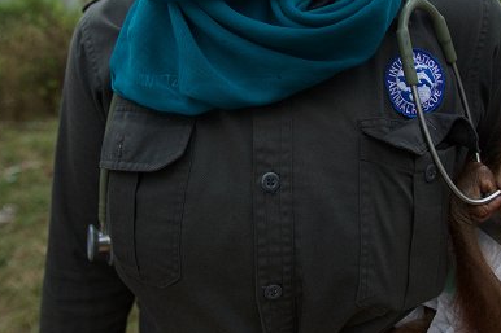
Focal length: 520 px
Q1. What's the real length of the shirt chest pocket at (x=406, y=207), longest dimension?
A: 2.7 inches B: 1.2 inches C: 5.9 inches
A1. C: 5.9 inches

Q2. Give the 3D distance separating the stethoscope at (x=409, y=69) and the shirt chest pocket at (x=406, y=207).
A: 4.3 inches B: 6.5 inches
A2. A: 4.3 inches

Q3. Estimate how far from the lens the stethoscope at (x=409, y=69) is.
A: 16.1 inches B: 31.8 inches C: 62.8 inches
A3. A: 16.1 inches

